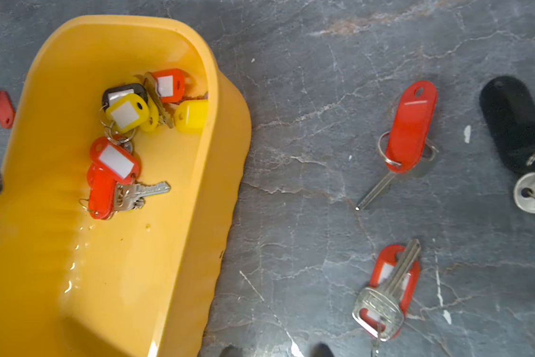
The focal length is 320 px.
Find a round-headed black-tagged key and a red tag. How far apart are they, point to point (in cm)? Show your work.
Round-headed black-tagged key: at (517, 129), depth: about 15.8 cm
Red tag: at (409, 131), depth: about 17.0 cm
Offset in the image plane: about 4.9 cm
Depth offset = 17.0 - 15.8 = 1.2 cm
Distance = sqrt(offset in the image plane^2 + depth offset^2) = sqrt(4.9^2 + 1.2^2) = 5.0 cm
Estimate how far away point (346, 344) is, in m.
0.181
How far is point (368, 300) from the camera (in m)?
0.176
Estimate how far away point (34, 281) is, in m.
0.245
